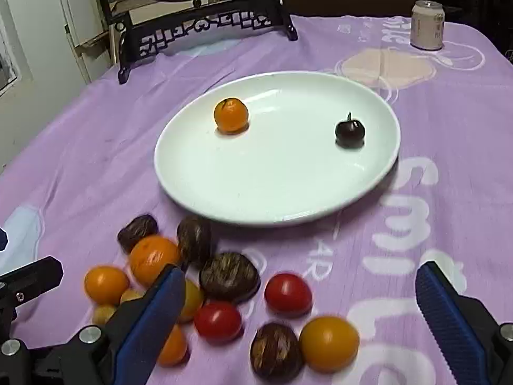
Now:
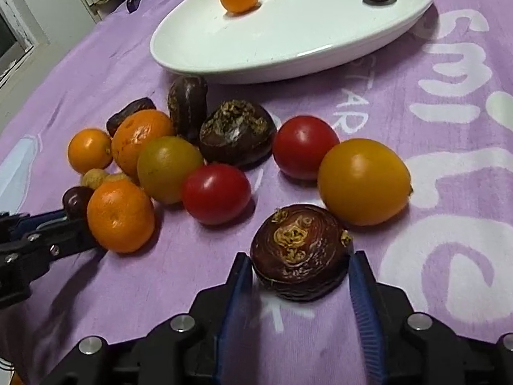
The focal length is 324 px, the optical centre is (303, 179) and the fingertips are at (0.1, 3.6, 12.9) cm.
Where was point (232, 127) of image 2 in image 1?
[230, 277]
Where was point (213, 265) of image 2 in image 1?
[219, 370]
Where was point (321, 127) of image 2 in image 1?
[299, 282]
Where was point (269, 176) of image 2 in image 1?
[257, 310]
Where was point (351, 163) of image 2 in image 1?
[323, 335]
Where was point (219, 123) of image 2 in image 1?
[220, 274]
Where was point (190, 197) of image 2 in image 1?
[201, 325]
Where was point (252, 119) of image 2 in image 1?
[244, 268]
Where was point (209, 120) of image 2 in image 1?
[211, 263]
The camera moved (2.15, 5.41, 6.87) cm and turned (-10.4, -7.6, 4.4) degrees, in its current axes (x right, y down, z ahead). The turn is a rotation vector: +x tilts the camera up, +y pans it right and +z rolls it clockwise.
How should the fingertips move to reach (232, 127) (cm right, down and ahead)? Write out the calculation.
In image 1: (230, 277)
Lens distortion: small
With the camera's turn undone = (230, 277) rotated by (10.4, 7.6, -4.4) degrees = (281, 218)
Disparity in y = 218 - 127 = 91 px
Pixels from centre = 218 - 179 = 39 px
Depth = (focal length × move down - pixels from centre × move ahead) / disparity = (324 × 5.41 - 39 × 6.87) / 91 = (1752.84 - 267.93) / 91 = 1484.91 / 91 = 16.3 cm
Right of the camera = (x - centre x) × depth / focal length = (232 - 303) × 16.3 / 324 = -3.6 cm
Down from the camera = (y - centre y) × depth / focal length = (127 - 179) × 16.3 / 324 = -2.6 cm
Offset = (right, down, depth) - fingertips = (-3.6, -2.6, 16.3) - (0.1, 3.6, 12.9) = (-3.7, -6.2, 3.4) cm
If I closed now, would that point be between the fingertips? no
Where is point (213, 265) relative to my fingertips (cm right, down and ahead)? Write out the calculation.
In image 1: (219, 370)
Lens distortion: too large to triangulate
Depth by eye ≈ 14.4 cm
Right of the camera ≈ -4.2 cm
Down from the camera ≈ 4.0 cm
Offset = (right, down, depth) - fingertips = (-4.2, 4.0, 14.4) - (0.1, 3.6, 12.9) = (-4.3, 0.4, 1.5) cm
If I closed now, would that point be between the fingertips? maybe
